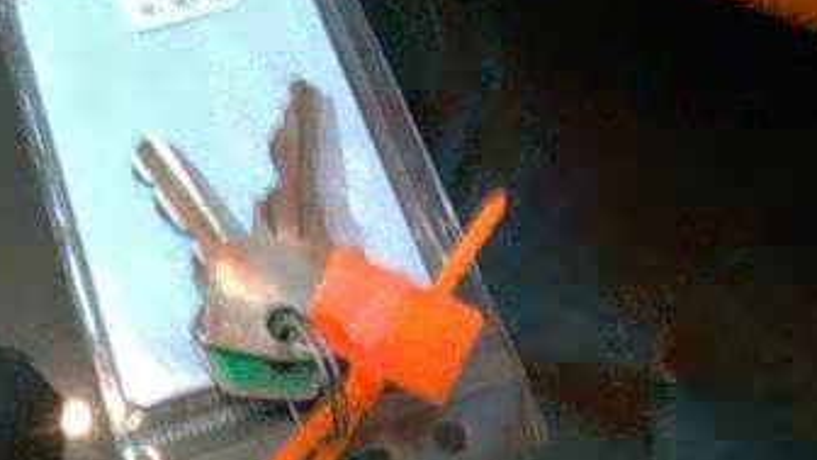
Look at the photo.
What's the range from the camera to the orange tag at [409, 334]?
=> Around 0.14 m.
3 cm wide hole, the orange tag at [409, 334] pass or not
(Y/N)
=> Y.
